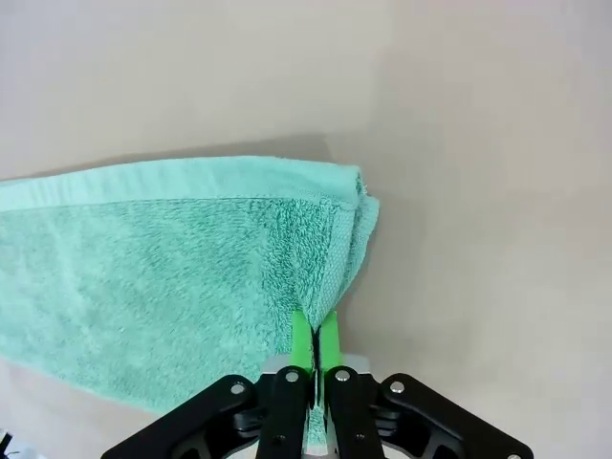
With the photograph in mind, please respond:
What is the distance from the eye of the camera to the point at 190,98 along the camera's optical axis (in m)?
0.150

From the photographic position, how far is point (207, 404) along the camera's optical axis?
3.41 inches

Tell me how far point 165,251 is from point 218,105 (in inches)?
2.99

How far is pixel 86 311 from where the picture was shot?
0.638ft

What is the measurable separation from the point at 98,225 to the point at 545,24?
258mm

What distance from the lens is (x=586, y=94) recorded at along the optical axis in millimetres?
121

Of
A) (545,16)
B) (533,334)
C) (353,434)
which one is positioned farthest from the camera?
(533,334)

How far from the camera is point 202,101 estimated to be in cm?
15.0

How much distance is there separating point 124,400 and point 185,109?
0.198 meters

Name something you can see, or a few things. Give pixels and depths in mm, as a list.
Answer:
- towel (163, 268): 168 mm

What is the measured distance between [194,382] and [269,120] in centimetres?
15.3

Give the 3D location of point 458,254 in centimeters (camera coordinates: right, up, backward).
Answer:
(7.4, -1.0, -15.9)

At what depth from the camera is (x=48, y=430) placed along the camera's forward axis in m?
0.311

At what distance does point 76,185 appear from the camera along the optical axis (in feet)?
0.565

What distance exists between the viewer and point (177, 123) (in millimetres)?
155

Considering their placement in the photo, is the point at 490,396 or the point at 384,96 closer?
the point at 384,96

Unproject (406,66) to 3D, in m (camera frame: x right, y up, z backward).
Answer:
(0.043, 0.072, -0.133)

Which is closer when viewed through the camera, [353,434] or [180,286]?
[353,434]
